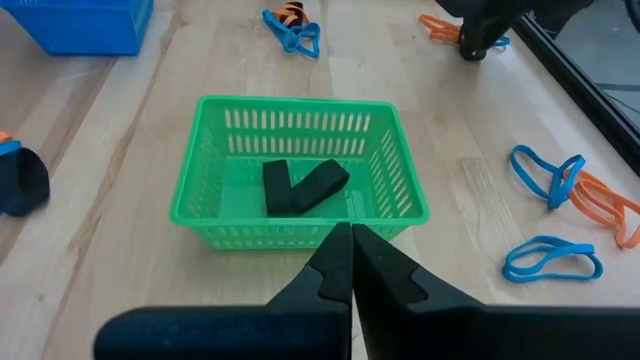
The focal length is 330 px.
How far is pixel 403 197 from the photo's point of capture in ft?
0.725

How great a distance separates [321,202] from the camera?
0.845ft

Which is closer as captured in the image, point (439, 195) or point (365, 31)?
point (439, 195)

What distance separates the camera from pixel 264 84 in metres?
0.348

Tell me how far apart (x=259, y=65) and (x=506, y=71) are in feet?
1.042

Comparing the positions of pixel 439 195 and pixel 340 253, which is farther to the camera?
pixel 439 195

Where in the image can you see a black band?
(304, 187)

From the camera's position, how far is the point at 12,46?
1.118 ft

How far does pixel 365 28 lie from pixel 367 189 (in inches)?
11.25

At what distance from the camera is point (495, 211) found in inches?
10.83

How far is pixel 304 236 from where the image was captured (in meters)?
0.205

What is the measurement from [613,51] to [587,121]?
286.5 cm

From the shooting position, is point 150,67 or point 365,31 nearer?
point 150,67

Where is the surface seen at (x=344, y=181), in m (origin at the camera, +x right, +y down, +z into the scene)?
(0.018, 0.000, 0.259)

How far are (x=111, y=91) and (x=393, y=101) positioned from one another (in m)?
0.288

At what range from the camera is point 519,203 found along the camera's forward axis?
284 mm

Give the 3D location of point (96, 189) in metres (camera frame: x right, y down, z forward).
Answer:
(-0.173, 0.006, 0.246)

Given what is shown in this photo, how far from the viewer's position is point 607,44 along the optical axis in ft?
7.990

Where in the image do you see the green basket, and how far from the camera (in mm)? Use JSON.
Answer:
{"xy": [299, 114], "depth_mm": 256}
